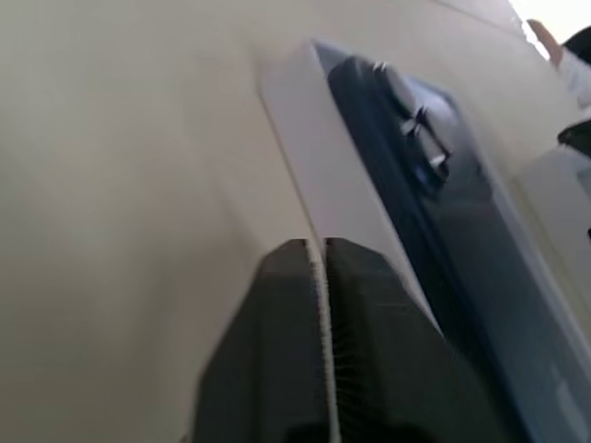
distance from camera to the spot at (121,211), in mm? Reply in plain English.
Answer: In this image, the depth of the spot at (121,211) is roughly 114 mm.
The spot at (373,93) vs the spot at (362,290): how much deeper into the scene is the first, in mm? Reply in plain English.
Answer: Subtracting the depth of the spot at (362,290) from that of the spot at (373,93) gives 84 mm.
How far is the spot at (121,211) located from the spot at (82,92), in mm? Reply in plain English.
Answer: The actual distance between the spot at (121,211) and the spot at (82,92) is close to 32 mm.
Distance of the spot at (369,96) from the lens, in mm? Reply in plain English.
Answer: The image puts the spot at (369,96) at a depth of 155 mm.
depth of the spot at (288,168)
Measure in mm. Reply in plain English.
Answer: The spot at (288,168) is at a depth of 169 mm.
